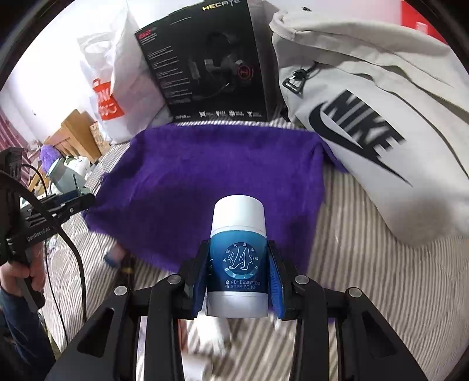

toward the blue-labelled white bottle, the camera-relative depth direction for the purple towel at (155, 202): closer
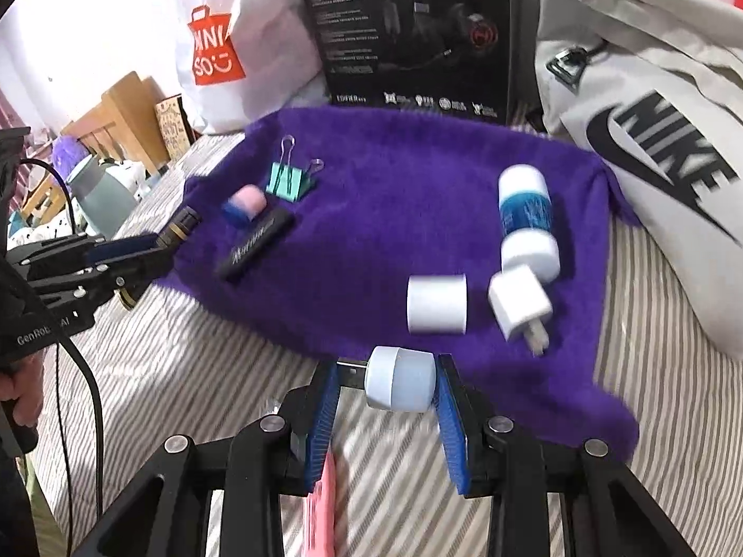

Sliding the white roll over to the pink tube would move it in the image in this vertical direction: down.
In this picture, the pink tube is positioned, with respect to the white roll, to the left.
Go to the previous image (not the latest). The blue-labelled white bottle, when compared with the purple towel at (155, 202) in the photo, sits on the right.
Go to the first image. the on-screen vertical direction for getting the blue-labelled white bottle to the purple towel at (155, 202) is up
